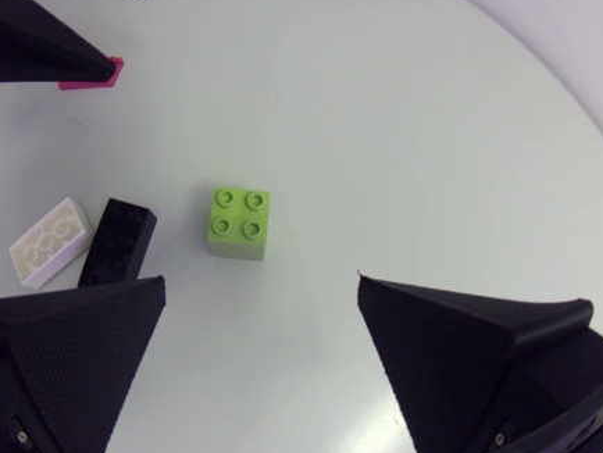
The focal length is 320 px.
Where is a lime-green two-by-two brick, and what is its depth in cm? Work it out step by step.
Location: (241, 225)
Edge pixels: (209, 219), (266, 226)
Size in the image = √((266 − 209)² + (226 − 219)²) = 57 px
Physical size ≈ 3.1 cm
Distance from the camera = focal length × physical size ÷ size in the image = 320 × 3.1 ÷ 57 = 17.4 cm
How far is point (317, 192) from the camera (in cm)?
21.8
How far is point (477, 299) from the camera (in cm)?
6.4
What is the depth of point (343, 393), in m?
0.168
